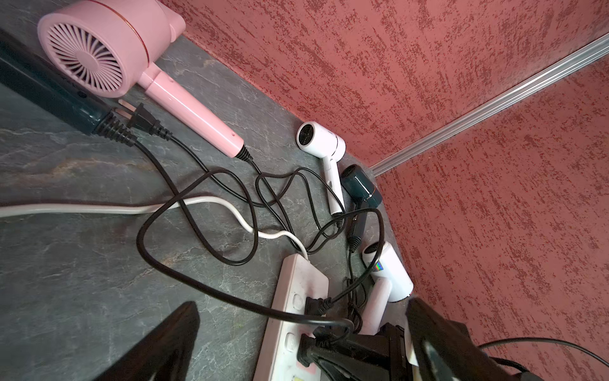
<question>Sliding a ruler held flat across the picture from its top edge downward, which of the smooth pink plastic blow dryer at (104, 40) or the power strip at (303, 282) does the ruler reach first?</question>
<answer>the smooth pink plastic blow dryer</answer>
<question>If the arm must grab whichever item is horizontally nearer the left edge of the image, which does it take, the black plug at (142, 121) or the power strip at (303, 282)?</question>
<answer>the black plug</answer>
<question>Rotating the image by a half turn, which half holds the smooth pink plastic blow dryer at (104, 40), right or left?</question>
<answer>right</answer>
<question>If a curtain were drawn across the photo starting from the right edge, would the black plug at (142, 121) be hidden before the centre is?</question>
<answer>no</answer>
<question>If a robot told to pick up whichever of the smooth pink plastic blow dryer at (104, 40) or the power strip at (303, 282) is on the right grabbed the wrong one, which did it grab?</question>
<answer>the smooth pink plastic blow dryer</answer>
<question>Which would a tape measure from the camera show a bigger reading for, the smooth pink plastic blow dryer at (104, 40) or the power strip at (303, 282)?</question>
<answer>the power strip</answer>
